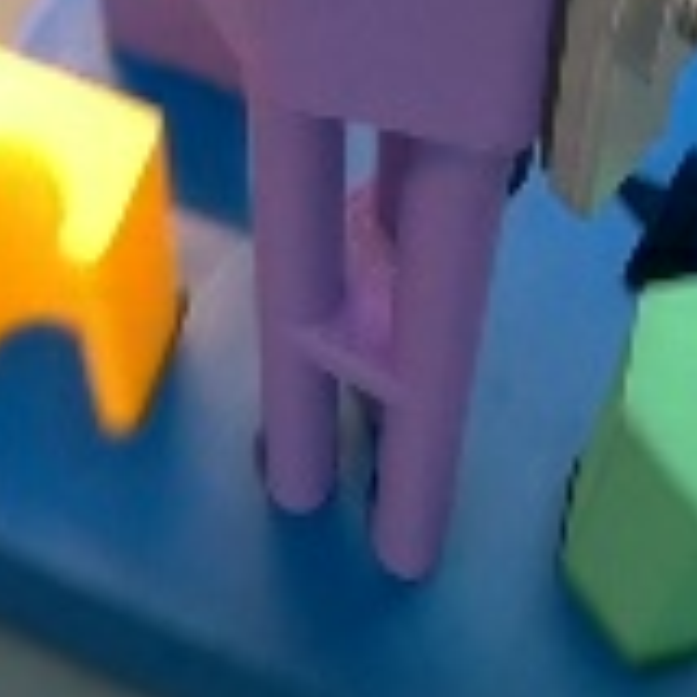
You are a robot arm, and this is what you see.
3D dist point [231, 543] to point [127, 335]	4.0 cm
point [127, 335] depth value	21.5 cm
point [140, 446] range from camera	23.2 cm
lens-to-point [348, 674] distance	21.4 cm
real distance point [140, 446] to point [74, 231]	5.2 cm
